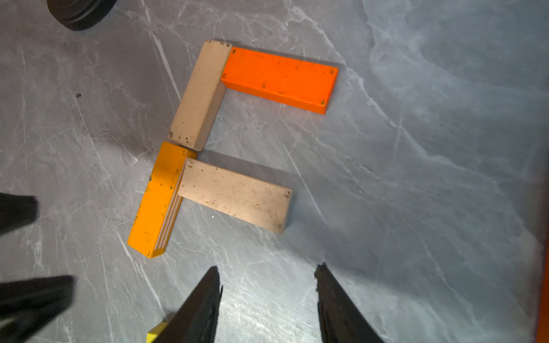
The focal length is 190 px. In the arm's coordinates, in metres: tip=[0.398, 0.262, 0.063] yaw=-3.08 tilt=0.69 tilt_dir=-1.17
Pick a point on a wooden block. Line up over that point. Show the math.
Wooden block: at (234, 194)
Spot straight below the gripper: (287, 254)
Offset right in the picture ~ -0.036 m
Offset up in the picture ~ 0.040 m
Picture right, in the arm's axes = (cos(yaw), sin(yaw)) = (cos(-3.08), sin(-3.08)) = (-0.998, -0.062)
Picture up, in the arm's axes = (-sin(yaw), cos(yaw)) = (0.062, -0.998)
Move = offset right * picture right + offset up * picture up = -0.036 * (-0.998, -0.062) + 0.040 * (0.062, -0.998) = (0.038, -0.038) m
Target = tip + move = (0.398, 0.262) + (0.038, -0.038) = (0.436, 0.224) m
Length of the move = sqrt(0.038**2 + (-0.038)**2) = 0.054 m
Lined up before the move (within 0.02 m)? 0.054 >= 0.02, so no
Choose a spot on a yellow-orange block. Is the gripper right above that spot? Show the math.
Yellow-orange block: at (160, 198)
Spot straight below the gripper: (287, 254)
Offset right in the picture ~ -0.102 m
Offset up in the picture ~ 0.037 m
Picture right, in the arm's axes = (cos(yaw), sin(yaw)) = (cos(-3.08), sin(-3.08)) = (-0.998, -0.062)
Picture up, in the arm's axes = (-sin(yaw), cos(yaw)) = (0.062, -0.998)
Move = offset right * picture right + offset up * picture up = -0.102 * (-0.998, -0.062) + 0.037 * (0.062, -0.998) = (0.104, -0.031) m
Target = tip + move = (0.398, 0.262) + (0.104, -0.031) = (0.502, 0.231) m
Length of the move = sqrt(0.104**2 + (-0.031)**2) = 0.109 m
Lined up (within 0.02 m)? 0.109 >= 0.02, so no
